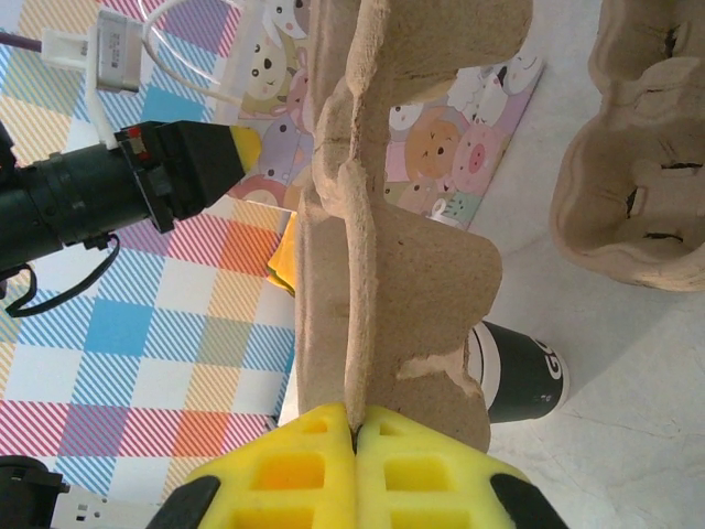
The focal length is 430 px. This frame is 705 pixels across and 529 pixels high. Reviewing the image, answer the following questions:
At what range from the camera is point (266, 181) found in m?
0.37

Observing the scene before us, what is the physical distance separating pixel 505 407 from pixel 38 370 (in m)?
0.69

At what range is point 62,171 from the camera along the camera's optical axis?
10.27 inches

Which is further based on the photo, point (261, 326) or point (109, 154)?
point (261, 326)

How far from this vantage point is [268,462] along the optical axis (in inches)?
2.72

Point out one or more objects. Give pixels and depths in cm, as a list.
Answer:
- brown pulp cup carrier [386, 277]: 9.0 cm
- cardboard carrier [408, 277]: 9.2 cm

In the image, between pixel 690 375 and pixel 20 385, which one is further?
pixel 20 385

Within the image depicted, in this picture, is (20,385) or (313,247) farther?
(20,385)

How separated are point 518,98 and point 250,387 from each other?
0.66 meters

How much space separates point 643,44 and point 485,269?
0.28 m

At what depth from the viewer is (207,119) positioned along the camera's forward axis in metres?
0.73

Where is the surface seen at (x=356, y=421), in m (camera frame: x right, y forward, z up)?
(0.002, 0.080, -0.029)

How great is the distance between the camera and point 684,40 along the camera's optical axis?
27.5cm

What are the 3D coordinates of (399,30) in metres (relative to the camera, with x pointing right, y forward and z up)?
(0.010, 0.086, 0.047)

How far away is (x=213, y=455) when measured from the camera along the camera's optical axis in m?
0.81

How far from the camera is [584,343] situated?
334mm

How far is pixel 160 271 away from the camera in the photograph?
0.73 metres

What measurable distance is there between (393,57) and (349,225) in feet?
0.12
